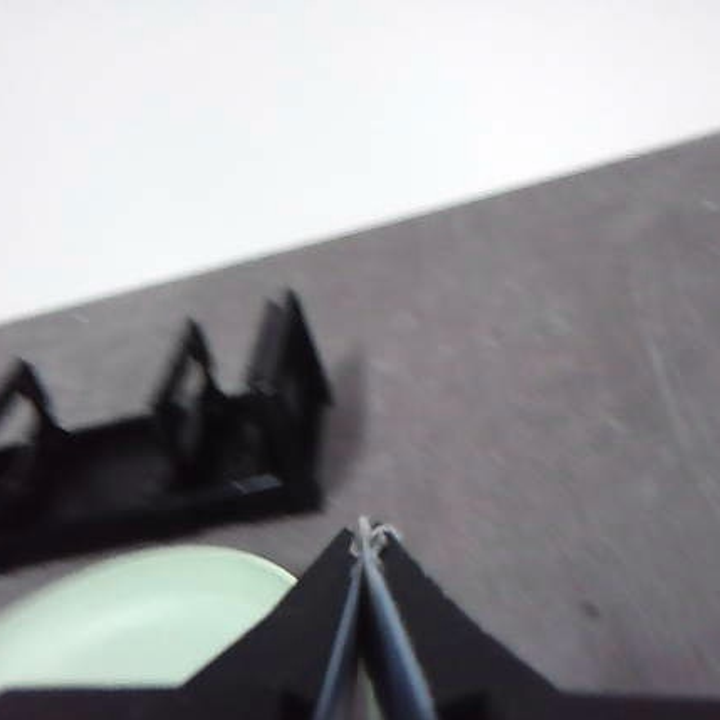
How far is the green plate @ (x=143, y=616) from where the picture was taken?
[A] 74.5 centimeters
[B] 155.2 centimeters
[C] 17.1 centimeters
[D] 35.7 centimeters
D

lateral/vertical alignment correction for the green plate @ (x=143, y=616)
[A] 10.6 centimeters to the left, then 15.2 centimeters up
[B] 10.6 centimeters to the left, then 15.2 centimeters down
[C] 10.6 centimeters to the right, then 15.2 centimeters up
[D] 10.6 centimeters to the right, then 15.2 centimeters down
B

